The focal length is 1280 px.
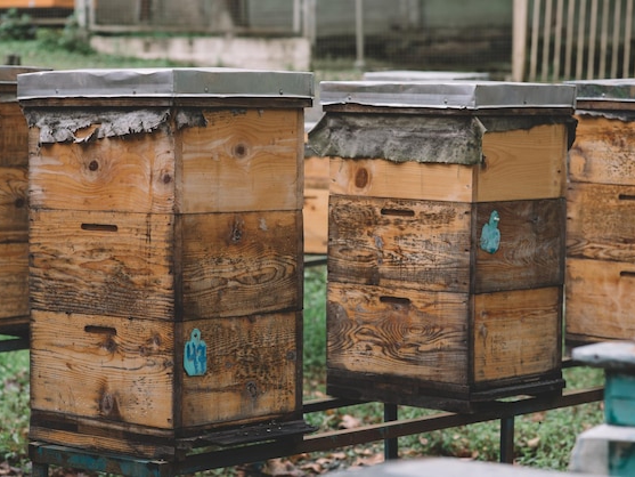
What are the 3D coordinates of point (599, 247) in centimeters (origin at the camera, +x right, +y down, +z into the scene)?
(119, 4, 539)

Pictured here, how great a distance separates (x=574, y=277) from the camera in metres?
5.46

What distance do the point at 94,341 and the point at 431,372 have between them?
1235 millimetres

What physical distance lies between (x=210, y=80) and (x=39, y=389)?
1.23 m

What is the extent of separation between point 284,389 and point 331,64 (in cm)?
1071

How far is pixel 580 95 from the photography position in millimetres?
5344

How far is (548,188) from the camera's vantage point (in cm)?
478

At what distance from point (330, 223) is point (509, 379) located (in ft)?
2.90

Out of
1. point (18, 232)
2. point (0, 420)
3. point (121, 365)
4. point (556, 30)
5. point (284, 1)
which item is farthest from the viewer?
point (284, 1)

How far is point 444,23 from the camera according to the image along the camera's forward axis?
15.6m

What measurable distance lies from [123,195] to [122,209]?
5 cm

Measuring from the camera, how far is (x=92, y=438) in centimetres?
427

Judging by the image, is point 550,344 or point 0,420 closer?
point 550,344

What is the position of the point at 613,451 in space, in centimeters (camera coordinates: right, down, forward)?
(65, 47, 280)

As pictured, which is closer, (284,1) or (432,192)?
(432,192)

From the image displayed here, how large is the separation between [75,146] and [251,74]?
631 millimetres

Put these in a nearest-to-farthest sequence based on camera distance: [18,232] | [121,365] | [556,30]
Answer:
[121,365]
[18,232]
[556,30]

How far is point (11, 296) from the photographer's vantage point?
16.7 feet

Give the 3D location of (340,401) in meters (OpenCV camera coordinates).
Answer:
(0.09, 0.63, 5.00)

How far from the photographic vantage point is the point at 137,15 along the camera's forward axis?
1637cm

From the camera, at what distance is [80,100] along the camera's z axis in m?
4.22

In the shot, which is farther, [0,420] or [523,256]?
[0,420]

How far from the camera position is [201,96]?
4063 mm
